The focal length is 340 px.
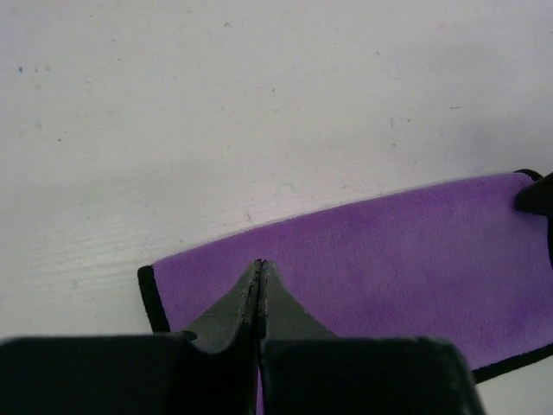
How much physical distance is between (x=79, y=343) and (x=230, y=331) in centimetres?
4.6

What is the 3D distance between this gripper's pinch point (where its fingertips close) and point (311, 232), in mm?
89

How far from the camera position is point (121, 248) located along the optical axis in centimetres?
22.8

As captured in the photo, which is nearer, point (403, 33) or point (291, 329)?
point (291, 329)

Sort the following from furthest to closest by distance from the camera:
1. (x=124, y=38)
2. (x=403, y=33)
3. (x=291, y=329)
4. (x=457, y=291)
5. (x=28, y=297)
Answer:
(x=403, y=33)
(x=124, y=38)
(x=457, y=291)
(x=28, y=297)
(x=291, y=329)

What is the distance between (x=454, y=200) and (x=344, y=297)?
11.1 cm

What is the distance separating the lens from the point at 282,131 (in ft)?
0.864

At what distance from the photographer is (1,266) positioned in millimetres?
215

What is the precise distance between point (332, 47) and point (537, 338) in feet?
0.909

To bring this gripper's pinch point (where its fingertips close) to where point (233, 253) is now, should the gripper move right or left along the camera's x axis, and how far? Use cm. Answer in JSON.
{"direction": "left", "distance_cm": 2.4}

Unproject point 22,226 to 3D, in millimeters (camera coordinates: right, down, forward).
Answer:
(-173, 11, 222)

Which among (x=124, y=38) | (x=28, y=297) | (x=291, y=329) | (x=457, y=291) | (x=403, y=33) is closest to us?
(x=291, y=329)

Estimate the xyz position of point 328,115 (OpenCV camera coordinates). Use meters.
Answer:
(0.038, -0.077, 0.272)

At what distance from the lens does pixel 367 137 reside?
10.73 inches

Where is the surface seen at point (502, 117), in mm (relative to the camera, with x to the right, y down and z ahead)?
(196, -83, 296)

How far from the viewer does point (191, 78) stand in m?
0.263

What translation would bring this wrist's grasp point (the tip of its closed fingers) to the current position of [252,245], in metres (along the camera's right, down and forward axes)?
(-0.011, -0.001, 0.077)

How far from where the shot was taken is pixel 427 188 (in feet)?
0.842

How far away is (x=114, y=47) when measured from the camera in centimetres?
26.0

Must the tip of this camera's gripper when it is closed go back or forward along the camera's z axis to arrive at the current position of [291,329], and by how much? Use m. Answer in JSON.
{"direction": "back", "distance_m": 0.071}

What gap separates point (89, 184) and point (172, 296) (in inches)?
3.97

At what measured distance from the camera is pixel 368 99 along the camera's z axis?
0.281 m

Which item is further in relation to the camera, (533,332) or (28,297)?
(533,332)

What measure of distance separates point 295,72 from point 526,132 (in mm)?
212

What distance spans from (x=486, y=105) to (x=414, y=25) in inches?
3.85

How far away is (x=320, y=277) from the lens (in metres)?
0.226
